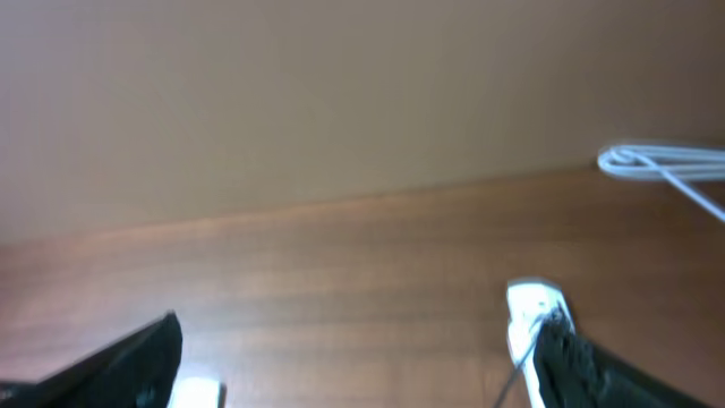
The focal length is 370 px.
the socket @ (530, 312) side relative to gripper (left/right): right
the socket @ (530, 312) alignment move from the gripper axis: right by 20.8 centimeters, then down by 23.6 centimeters
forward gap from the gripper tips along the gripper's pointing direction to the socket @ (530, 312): 28.2 centimeters
